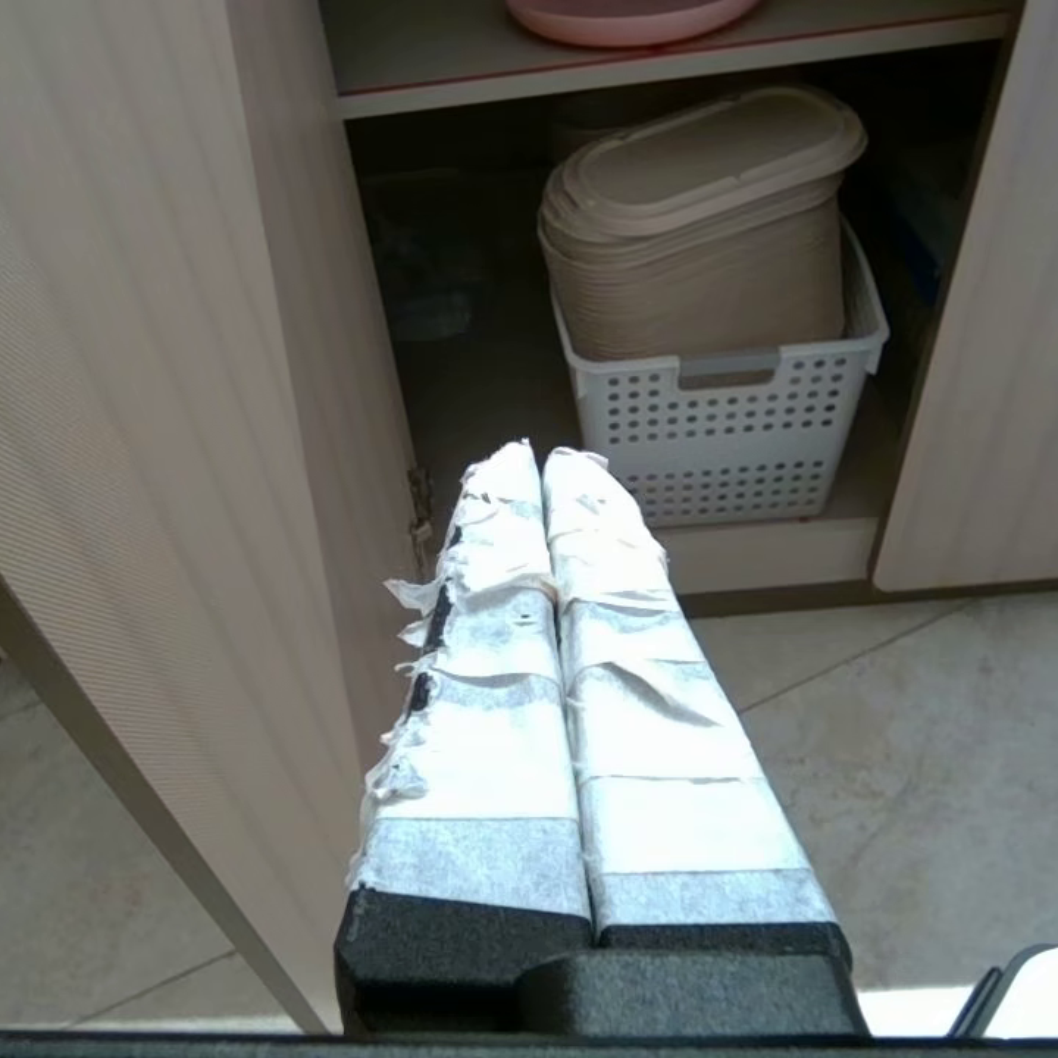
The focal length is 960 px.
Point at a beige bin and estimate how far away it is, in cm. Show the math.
Location: (689, 207)
Edge pixels: (544, 246), (835, 208)
Span in the image = √((835 - 544)² + (246 - 208)²) = 293 px
Real span ≈ 22.4 cm
Depth = focal length · real span / span in the image = 960 · 22.4 / 293 = 73.4 cm
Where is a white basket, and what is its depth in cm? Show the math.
Location: (723, 453)
Edge pixels: (584, 431), (877, 358)
Span in the image = √((877 - 584)² + (431 - 358)²) = 302 px
Real span ≈ 24.0 cm
Depth = focal length · real span / span in the image = 960 · 24.0 / 302 = 76.3 cm
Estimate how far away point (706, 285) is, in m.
0.736
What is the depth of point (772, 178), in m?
0.696
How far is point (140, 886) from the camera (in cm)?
79.8
